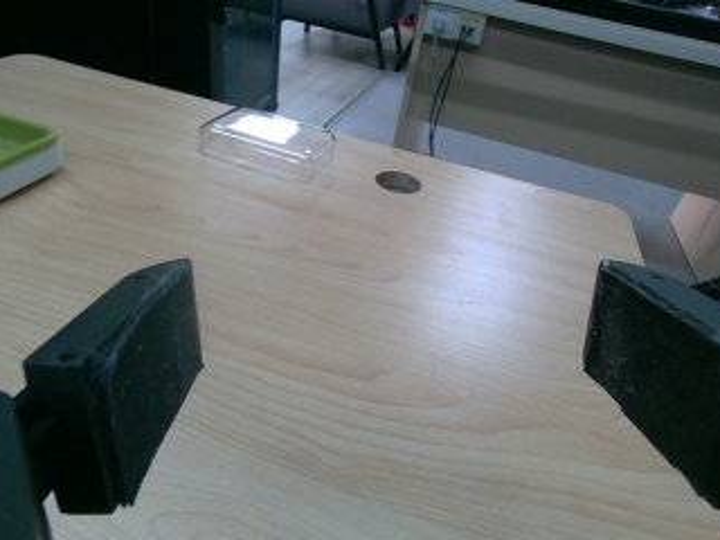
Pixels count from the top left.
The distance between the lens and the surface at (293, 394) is 0.280 m.
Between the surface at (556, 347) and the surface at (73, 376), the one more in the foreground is the surface at (73, 376).
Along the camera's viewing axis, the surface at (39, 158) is 0.400 m out.
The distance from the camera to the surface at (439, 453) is 0.262 m.
